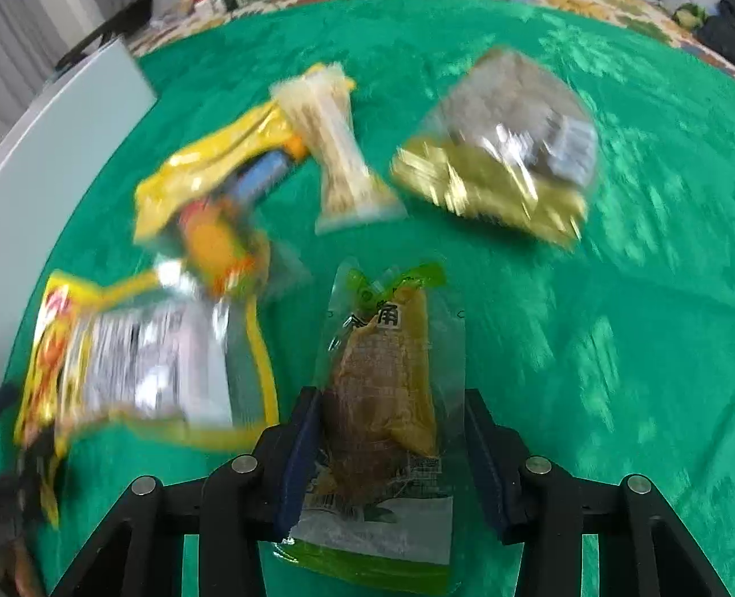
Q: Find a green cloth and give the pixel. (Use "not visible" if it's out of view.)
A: 649,283
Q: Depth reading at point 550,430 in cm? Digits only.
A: 11.0
